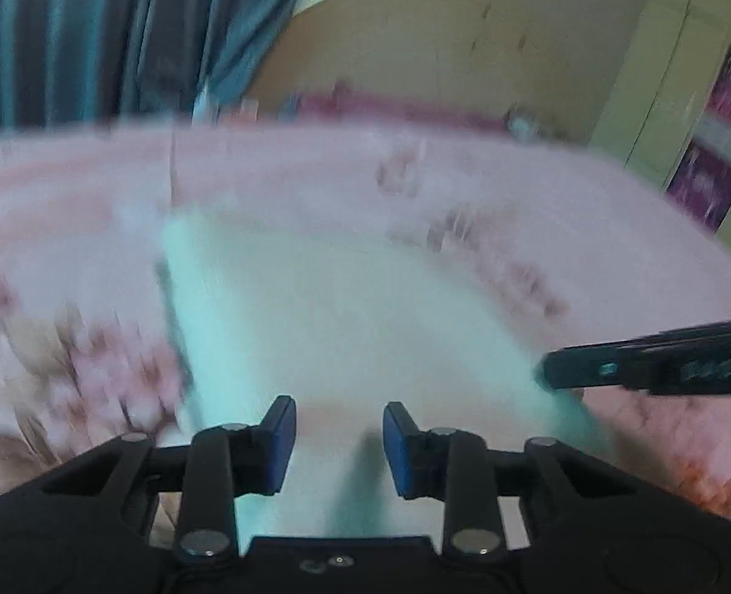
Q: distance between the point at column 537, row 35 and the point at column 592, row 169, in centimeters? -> about 136.8 cm
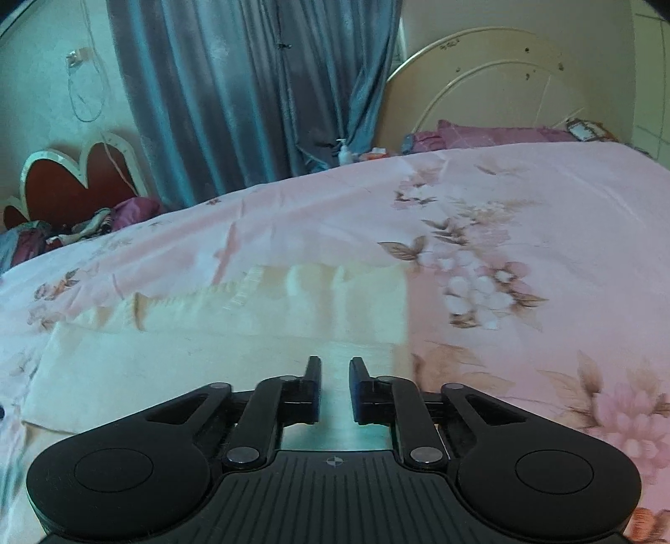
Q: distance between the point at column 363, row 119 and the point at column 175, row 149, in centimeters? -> about 90.6 cm
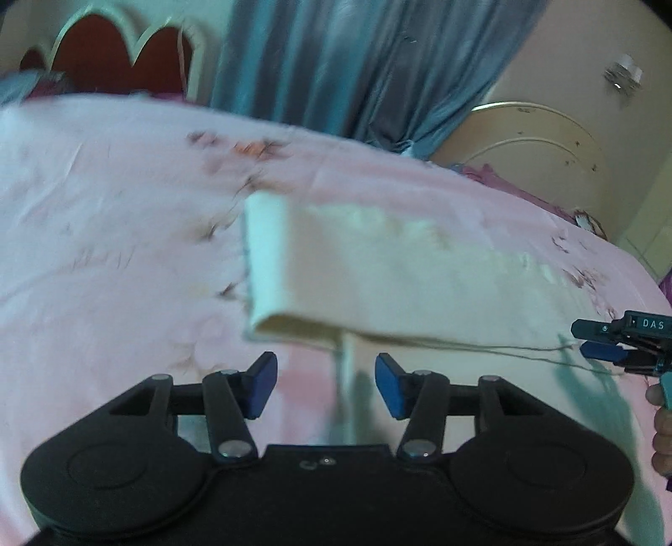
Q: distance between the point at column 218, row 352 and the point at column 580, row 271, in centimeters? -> about 57.6 cm
